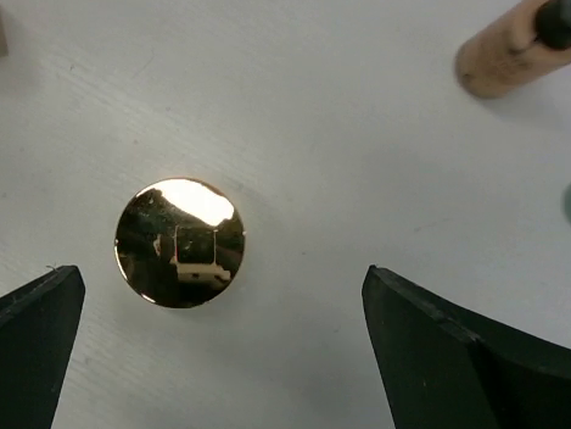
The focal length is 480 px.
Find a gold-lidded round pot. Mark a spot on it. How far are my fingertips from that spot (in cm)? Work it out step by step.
Where the fingertips would meet: pixel (219, 277), depth ≈ 14.9 cm
Gold-lidded round pot: pixel (180, 243), depth ≈ 20.1 cm
Ahead = object depth - fingertip depth = 20.1 - 14.9 = 5.2 cm
Right of the fingertips ≈ -1.6 cm
Down from the fingertips ≈ -0.7 cm
Total distance = √(ahead² + right² + down²) = √(5.2² + (-1.6)² + (-0.7)²) = 5.5 cm
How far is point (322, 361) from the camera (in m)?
0.24
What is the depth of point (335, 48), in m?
0.26
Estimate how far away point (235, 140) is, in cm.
25.0
